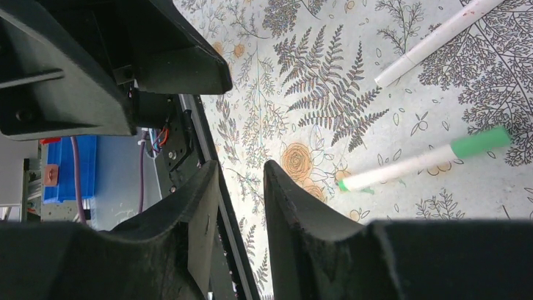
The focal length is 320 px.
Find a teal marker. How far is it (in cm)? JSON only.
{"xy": [478, 143], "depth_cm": 20.7}
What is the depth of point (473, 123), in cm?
21.3
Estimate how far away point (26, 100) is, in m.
0.141
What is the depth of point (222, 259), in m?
0.397
